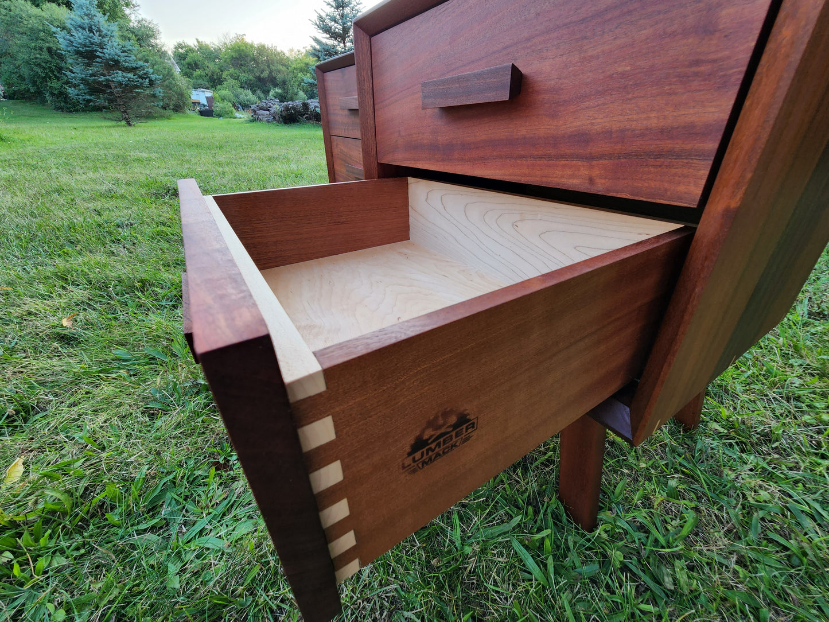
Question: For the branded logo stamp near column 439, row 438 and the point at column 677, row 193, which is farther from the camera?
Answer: point at column 677, row 193

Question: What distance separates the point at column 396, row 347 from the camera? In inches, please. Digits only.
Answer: 11.0

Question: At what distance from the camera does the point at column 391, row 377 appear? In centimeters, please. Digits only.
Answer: 28.8

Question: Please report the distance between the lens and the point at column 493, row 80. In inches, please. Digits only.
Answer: 19.4

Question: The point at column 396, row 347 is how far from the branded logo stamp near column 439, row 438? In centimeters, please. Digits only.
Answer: 9.2

